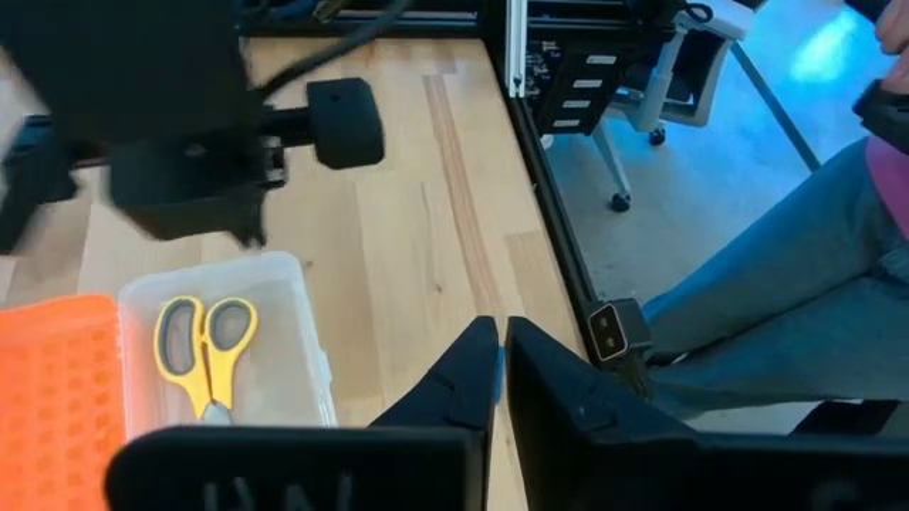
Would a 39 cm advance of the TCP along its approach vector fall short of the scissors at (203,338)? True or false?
False.

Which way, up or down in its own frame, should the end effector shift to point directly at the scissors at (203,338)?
Down.

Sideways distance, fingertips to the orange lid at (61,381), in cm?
30.3 cm to the left.

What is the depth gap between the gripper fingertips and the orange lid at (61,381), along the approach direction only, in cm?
Around 18.6 cm.

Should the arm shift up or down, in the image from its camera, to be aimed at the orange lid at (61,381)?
Down.

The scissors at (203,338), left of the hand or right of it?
Left.

